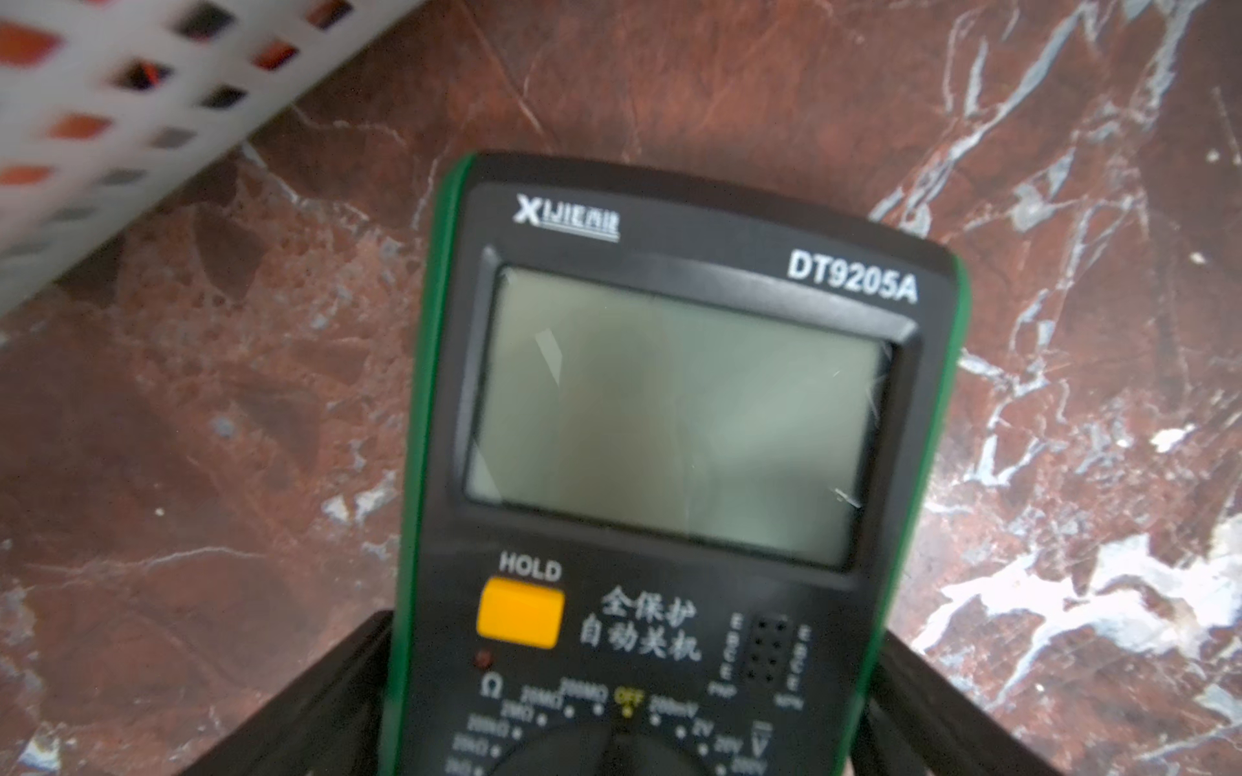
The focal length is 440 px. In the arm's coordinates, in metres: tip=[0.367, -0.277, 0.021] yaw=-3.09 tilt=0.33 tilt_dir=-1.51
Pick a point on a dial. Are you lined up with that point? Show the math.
Dial: pixel (597, 747)
Spot straight below the gripper: (618, 632)
Offset right in the picture ≈ -0.003 m
Offset up in the picture ≈ 0.002 m
Picture right, in the arm's axes = (cos(yaw), sin(yaw)) = (cos(-3.09), sin(-3.09)) = (-0.999, -0.052)
Picture up, in the arm's axes = (-sin(yaw), cos(yaw)) = (0.052, -0.999)
Move = offset right × picture right + offset up × picture up = -0.003 × (-0.999, -0.052) + 0.002 × (0.052, -0.999) = (0.003, -0.002) m
Target = tip + move = (0.367, -0.277) + (0.003, -0.002) = (0.370, -0.279) m
Distance to move = √(0.003² + (-0.002)²) = 0.004 m
Lined up (within 0.02 m)? 0.004 < 0.02, so yes
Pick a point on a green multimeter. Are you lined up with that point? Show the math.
Green multimeter: pixel (687, 346)
Spot straight below the gripper: (618, 632)
Offset right in the picture ≈ 0.011 m
Offset up in the picture ≈ 0.060 m
Picture right, in the arm's axes = (cos(yaw), sin(yaw)) = (cos(-3.09), sin(-3.09)) = (-0.999, -0.052)
Picture up, in the arm's axes = (-sin(yaw), cos(yaw)) = (0.052, -0.999)
Move = offset right × picture right + offset up × picture up = 0.011 × (-0.999, -0.052) + 0.060 × (0.052, -0.999) = (-0.008, -0.061) m
Target = tip + move = (0.367, -0.277) + (-0.008, -0.061) = (0.359, -0.338) m
Distance to move = √((-0.008)² + (-0.061)²) = 0.062 m
Lined up (within 0.02 m)? 0.062 ≥ 0.02, so no
